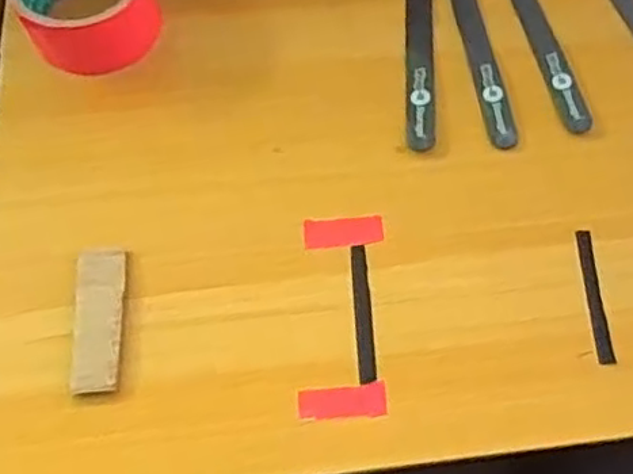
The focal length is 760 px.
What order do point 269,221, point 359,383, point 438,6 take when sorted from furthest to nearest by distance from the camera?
point 438,6
point 269,221
point 359,383

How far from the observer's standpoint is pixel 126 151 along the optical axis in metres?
0.505

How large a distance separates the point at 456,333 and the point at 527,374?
0.155 ft

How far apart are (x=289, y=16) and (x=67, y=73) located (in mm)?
156

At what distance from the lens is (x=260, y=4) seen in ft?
1.815

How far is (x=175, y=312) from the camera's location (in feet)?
1.496

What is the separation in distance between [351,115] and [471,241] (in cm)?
12.1

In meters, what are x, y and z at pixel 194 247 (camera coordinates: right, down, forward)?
(-0.073, 0.006, 0.476)

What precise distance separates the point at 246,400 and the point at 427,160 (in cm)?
18.8

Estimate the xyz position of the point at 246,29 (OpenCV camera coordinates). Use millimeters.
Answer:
(-49, -149, 547)

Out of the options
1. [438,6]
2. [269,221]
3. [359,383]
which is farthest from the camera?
[438,6]

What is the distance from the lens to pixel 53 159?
1.620 ft

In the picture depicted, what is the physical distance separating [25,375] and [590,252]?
335 millimetres

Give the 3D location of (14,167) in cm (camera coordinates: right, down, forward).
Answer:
(-18.3, -4.3, 48.8)

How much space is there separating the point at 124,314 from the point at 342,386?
0.133 meters

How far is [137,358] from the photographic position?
17.53 inches

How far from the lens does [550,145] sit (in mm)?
490

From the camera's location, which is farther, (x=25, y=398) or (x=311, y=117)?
(x=311, y=117)

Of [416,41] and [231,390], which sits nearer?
[231,390]

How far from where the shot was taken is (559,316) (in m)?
0.442

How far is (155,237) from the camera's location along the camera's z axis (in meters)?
0.478

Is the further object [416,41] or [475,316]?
[416,41]

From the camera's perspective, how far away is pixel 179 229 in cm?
48.2
